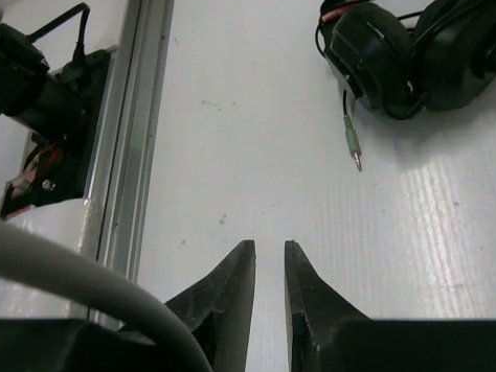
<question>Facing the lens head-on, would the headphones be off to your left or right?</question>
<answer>Left</answer>
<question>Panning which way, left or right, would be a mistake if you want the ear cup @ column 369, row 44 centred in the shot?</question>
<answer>Left</answer>
